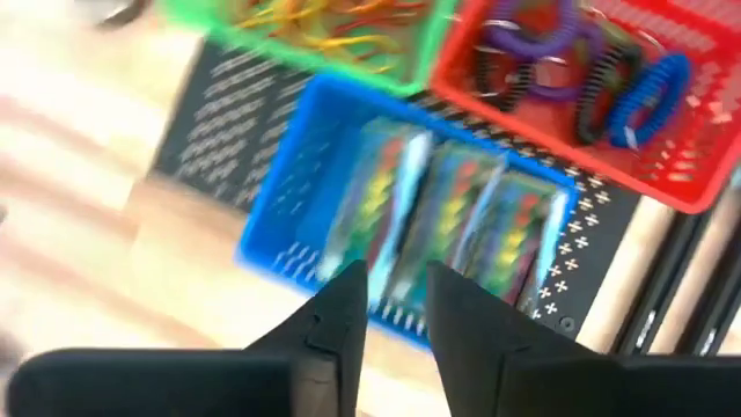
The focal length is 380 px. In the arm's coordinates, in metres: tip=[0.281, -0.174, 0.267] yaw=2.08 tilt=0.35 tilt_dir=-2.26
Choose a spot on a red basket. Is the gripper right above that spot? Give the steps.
Red basket: pixel (675, 172)
Going straight down, the gripper lands at: (408, 253)
Gap right in the image: about 0.146 m
Gap up in the image: about 0.038 m
Image right, in the arm's axes = (cos(yaw), sin(yaw)) = (cos(2.08), sin(2.08)) = (-0.487, 0.873)
Image up, in the arm's axes = (-sin(yaw), cos(yaw)) = (-0.873, -0.487)
Move = gap right * image right + gap up * image up = 0.146 * (-0.487, 0.873) + 0.038 * (-0.873, -0.487) = (-0.104, 0.109) m
New position = tip + move = (0.281, -0.174) + (-0.104, 0.109) = (0.177, -0.065) m
Distance to move = sqrt((-0.104)^2 + 0.109^2) = 0.151 m
Lined up (within 0.02 m)? 0.151 >= 0.02, so no
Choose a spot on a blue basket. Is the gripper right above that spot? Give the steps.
Blue basket: pixel (284, 238)
Going straight down, the gripper lands at: (408, 253)
Gap right in the image: about -0.080 m
Gap up in the image: about -0.002 m
Image right, in the arm's axes = (cos(yaw), sin(yaw)) = (cos(2.08), sin(2.08)) = (-0.487, 0.873)
Image up, in the arm's axes = (-sin(yaw), cos(yaw)) = (-0.873, -0.487)
Move = gap right * image right + gap up * image up = -0.080 * (-0.487, 0.873) + (-0.002) * (-0.873, -0.487) = (0.041, -0.069) m
New position = tip + move = (0.281, -0.174) + (0.041, -0.069) = (0.322, -0.243) m
Distance to move = sqrt(0.041^2 + (-0.069)^2) = 0.080 m
Lined up (within 0.02 m)? 0.080 >= 0.02, so no
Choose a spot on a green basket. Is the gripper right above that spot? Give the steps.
Green basket: pixel (402, 87)
Going straight down, the gripper lands at: (408, 253)
Gap right in the image: about -0.004 m
Gap up in the image: about 0.080 m
Image right, in the arm's axes = (cos(yaw), sin(yaw)) = (cos(2.08), sin(2.08)) = (-0.487, 0.873)
Image up, in the arm's axes = (-sin(yaw), cos(yaw)) = (-0.873, -0.487)
Move = gap right * image right + gap up * image up = -0.004 * (-0.487, 0.873) + 0.080 * (-0.873, -0.487) = (-0.068, -0.042) m
New position = tip + move = (0.281, -0.174) + (-0.068, -0.042) = (0.213, -0.216) m
Distance to move = sqrt((-0.068)^2 + (-0.042)^2) = 0.080 m
Lined up (within 0.02 m)? 0.080 >= 0.02, so no
